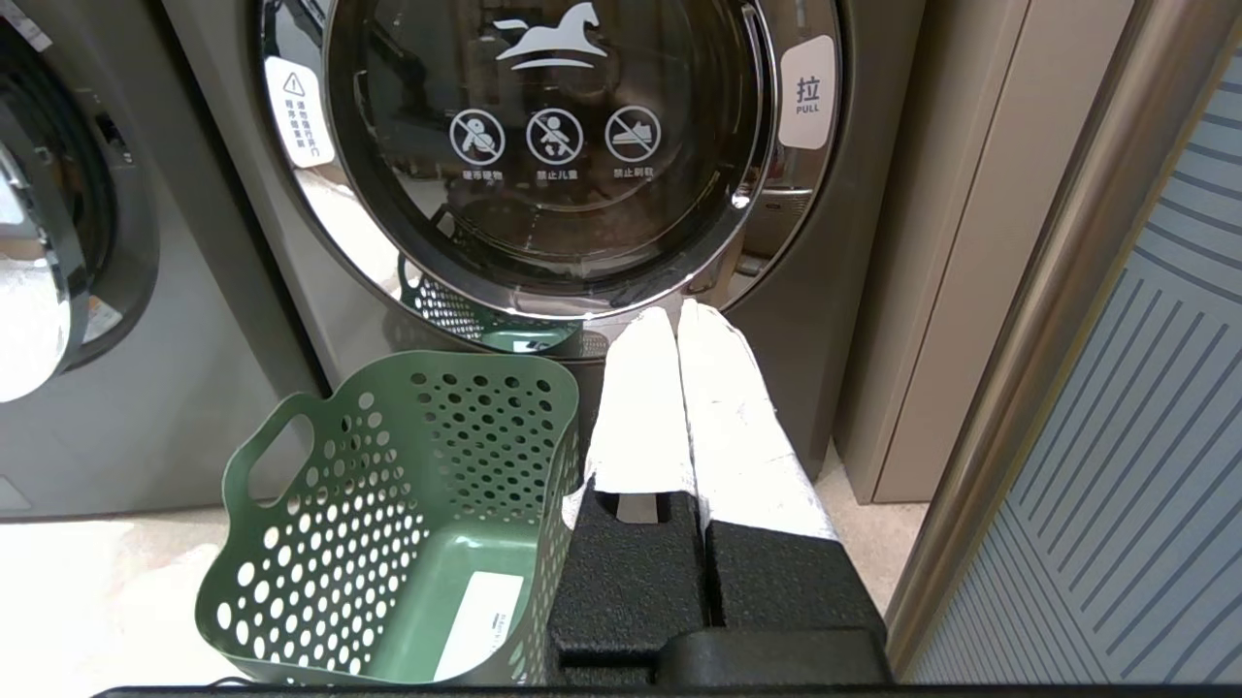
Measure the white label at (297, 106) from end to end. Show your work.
Real size ≈ 9.4 cm
Opposite edges: (286, 60), (312, 166)
Apparent size = √((312 - 286)² + (166 - 60)²) = 109 px
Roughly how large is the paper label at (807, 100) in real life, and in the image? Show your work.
Real size ≈ 9.2 cm
Opposite edges: (807, 148), (809, 41)
Apparent size = √((809 - 807)² + (148 - 41)²) = 107 px
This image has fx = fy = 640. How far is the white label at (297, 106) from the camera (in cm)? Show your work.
Distance = focal length · real size / apparent size = 640 · 9.4 / 109 = 55.2 cm
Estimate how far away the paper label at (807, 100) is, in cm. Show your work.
Distance = focal length · real size / apparent size = 640 · 9.2 / 107 = 55.0 cm
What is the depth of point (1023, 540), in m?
0.353
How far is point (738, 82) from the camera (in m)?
0.574
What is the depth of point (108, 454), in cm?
87.7
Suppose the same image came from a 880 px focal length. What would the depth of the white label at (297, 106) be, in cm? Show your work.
Distance = focal length · real size / apparent size = 880 · 9.4 / 109 = 75.9 cm
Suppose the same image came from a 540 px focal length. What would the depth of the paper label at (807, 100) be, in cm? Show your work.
Distance = focal length · real size / apparent size = 540 · 9.2 / 107 = 46.4 cm
